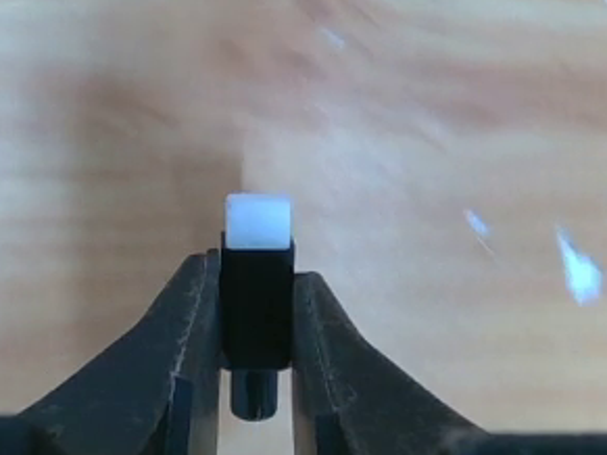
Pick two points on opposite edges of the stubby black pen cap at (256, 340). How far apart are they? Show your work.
Actual size ~ 4.1 cm
Edge pixels: (256, 195), (256, 420)
Size in pixels = 420 - 195 = 225 px
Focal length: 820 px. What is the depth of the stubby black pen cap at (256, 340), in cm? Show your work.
Distance = focal length * actual size / size in pixels = 820 * 4.1 / 225 = 14.9 cm
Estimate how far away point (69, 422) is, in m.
0.078
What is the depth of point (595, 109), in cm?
17.5
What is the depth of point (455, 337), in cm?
18.0
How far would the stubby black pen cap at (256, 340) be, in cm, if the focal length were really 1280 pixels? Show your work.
Distance = focal length * actual size / size in pixels = 1280 * 4.1 / 225 = 23.3 cm
